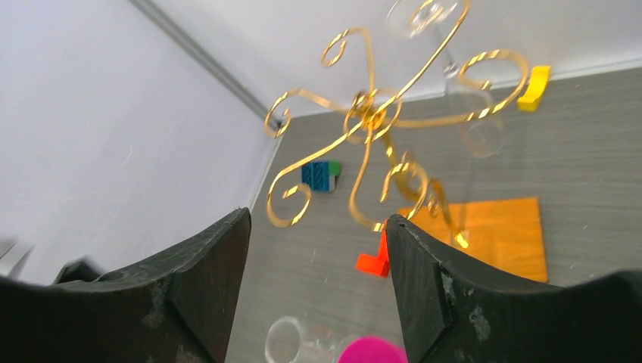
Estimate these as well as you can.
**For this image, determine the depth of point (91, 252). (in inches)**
25 inches

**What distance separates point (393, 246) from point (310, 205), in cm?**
59 centimetres

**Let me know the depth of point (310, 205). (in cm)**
72 centimetres

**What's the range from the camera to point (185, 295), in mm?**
82 millimetres

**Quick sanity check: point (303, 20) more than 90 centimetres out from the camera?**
no

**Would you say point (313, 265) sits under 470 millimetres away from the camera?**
no

